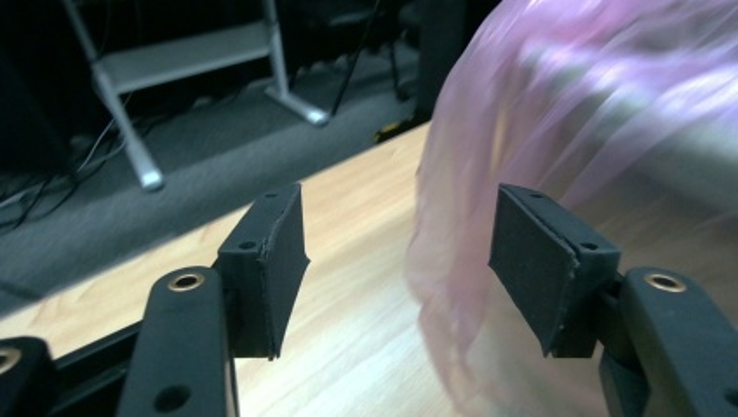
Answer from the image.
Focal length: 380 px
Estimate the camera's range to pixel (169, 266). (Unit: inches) 11.8 inches
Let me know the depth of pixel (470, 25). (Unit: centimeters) 128.4 centimeters
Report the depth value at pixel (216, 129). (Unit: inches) 69.8 inches
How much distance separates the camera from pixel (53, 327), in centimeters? 25.6 centimeters
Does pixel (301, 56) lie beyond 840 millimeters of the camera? yes
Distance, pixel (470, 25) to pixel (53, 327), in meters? 1.373 meters
